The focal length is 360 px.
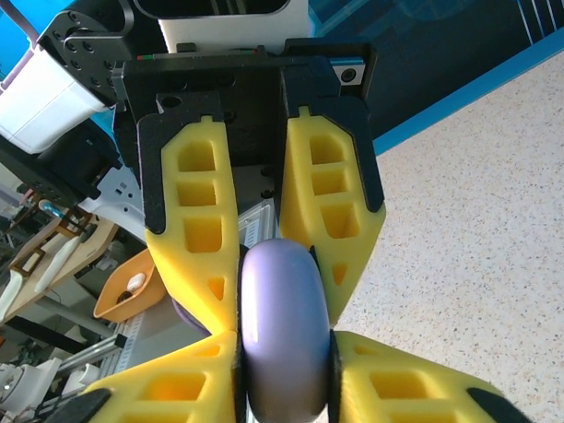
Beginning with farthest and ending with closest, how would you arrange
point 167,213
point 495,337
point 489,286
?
point 489,286, point 495,337, point 167,213

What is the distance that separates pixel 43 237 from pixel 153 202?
7.419 ft

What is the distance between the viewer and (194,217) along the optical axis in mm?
99

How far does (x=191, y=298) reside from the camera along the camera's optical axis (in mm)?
96

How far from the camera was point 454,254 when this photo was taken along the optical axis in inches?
18.20

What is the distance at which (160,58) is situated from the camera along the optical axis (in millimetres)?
120

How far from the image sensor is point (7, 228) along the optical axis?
3923mm

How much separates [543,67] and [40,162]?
72.2cm

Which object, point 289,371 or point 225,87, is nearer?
point 289,371

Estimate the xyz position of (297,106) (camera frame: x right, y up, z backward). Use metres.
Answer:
(0.005, 0.033, -0.115)

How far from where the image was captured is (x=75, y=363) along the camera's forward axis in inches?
36.47

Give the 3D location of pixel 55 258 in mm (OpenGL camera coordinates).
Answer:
(-1148, -238, -1806)

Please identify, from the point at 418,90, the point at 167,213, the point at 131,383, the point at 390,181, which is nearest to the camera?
the point at 131,383

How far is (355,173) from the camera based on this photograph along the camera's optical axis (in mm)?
109

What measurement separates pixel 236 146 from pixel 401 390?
0.344 feet

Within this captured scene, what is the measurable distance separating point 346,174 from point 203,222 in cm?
4.5

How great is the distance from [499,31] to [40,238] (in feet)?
7.53

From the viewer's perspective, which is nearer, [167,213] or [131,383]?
[131,383]

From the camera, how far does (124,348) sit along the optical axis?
0.85 m

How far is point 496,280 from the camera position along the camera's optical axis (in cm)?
40.8

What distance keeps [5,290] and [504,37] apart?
254.8 cm

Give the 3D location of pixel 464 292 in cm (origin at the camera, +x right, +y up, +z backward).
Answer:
(21.6, -9.6, -42.2)

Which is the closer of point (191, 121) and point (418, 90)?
point (191, 121)
